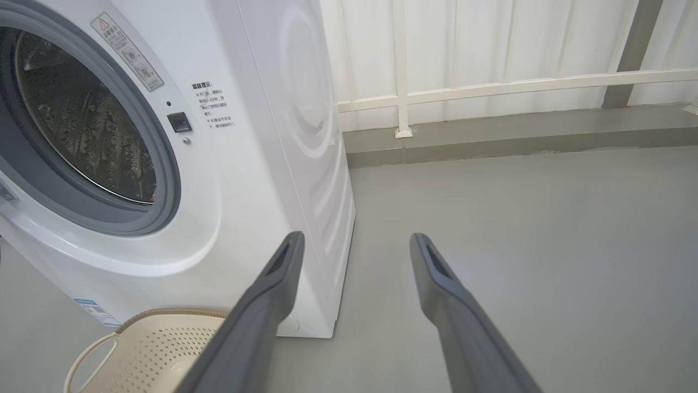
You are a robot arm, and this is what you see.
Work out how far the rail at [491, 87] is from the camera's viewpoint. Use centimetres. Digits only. 96.7
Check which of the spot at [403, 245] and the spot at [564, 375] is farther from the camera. spot at [403, 245]
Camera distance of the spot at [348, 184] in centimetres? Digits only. 75.9
